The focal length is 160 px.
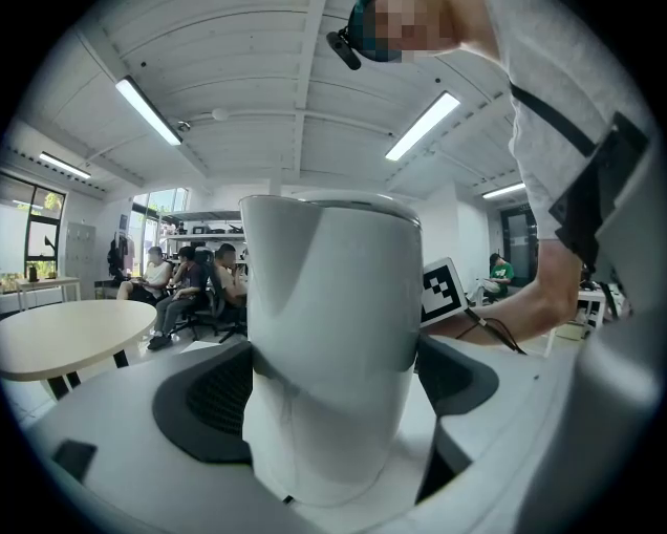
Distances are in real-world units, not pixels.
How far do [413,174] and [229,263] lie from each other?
281.5 cm

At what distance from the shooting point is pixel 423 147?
5.026 feet

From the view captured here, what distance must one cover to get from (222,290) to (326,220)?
151.2cm

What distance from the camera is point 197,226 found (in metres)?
1.713

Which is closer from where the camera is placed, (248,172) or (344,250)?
(344,250)

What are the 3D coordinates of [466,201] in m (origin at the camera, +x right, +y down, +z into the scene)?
(2.364, -1.173, 2.220)

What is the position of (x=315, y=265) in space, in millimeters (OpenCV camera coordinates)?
(-9, -1, 79)

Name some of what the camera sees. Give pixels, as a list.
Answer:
- electric kettle (331, 344)

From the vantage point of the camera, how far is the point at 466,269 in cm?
223.5

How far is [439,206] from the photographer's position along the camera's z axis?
2494mm

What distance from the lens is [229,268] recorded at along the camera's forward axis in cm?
140.6

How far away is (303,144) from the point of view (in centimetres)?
165.2

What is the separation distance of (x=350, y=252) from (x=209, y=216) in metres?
2.566

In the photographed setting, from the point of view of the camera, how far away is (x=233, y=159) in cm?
176.6

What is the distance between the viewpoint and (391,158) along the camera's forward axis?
1459 mm

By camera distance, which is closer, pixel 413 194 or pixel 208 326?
pixel 208 326

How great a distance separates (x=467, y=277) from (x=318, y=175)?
3038 mm

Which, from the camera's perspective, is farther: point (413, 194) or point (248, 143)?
point (413, 194)
